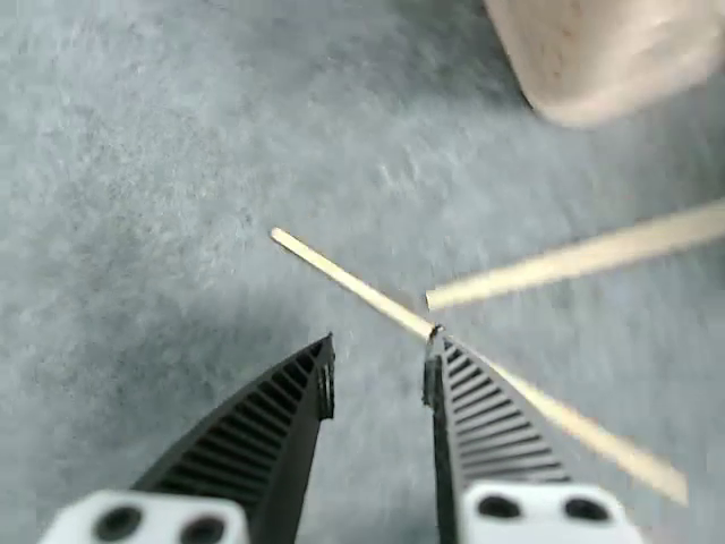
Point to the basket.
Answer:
[612, 51]

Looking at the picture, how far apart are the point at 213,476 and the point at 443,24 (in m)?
0.192

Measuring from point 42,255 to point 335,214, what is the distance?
162mm

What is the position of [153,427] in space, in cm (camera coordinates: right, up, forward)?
(-10.1, -7.6, 24.9)

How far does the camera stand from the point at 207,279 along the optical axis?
24.0cm

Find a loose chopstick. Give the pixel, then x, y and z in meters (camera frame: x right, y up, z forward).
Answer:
(352, 285), at (-0.004, -0.006, 0.220)

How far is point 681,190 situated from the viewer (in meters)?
0.187

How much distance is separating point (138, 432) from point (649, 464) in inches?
8.81

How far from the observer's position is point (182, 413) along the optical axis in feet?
0.800

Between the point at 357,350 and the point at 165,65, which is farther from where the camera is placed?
the point at 165,65

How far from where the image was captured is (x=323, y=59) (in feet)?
0.734

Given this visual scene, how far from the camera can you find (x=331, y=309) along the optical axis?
22.2cm

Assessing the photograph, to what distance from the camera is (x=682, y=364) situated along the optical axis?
186 mm

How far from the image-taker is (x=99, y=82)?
10.11 inches

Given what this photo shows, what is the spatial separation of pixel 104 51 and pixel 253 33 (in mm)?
82

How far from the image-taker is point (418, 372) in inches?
8.33

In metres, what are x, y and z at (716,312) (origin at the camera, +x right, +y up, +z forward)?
(0.126, -0.015, 0.183)

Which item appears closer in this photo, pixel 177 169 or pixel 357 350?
pixel 357 350

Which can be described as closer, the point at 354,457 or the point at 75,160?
the point at 354,457
